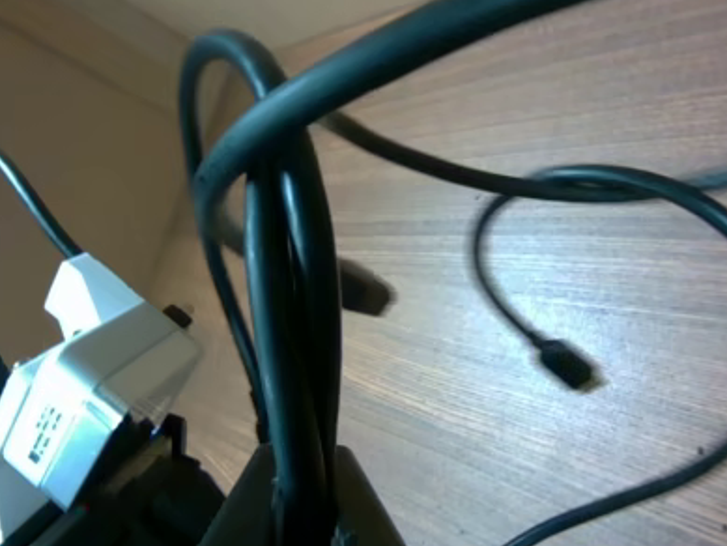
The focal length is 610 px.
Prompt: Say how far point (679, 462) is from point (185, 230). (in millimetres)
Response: 674

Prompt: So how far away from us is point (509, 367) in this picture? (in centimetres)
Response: 41.4

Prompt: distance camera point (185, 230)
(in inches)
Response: 33.0

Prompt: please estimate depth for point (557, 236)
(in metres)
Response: 0.417

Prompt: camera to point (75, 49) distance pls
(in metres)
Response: 0.773

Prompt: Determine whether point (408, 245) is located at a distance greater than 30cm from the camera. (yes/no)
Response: yes

